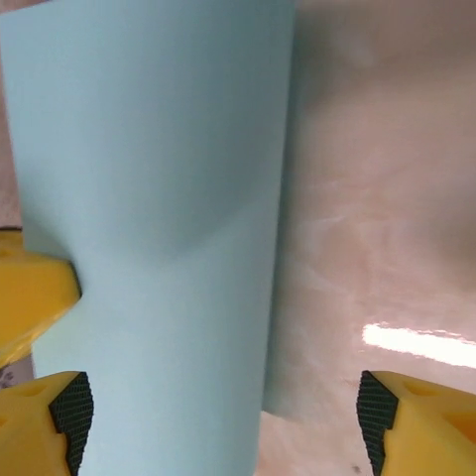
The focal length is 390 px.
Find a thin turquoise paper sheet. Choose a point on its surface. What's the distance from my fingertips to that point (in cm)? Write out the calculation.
Where the fingertips would meet: pixel (225, 389), depth ≈ 9.3 cm
Thin turquoise paper sheet: pixel (147, 104), depth ≈ 11.4 cm
Ahead = object depth - fingertip depth = 11.4 - 9.3 = 2.1 cm
Right of the fingertips ≈ -2.3 cm
Down from the fingertips ≈ -7.6 cm
Distance = √(ahead² + right² + down²) = √(2.1² + (-2.3)² + (-7.6)²) = 8.2 cm
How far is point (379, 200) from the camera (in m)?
0.126
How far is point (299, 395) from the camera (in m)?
0.181
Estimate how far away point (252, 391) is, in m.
0.163
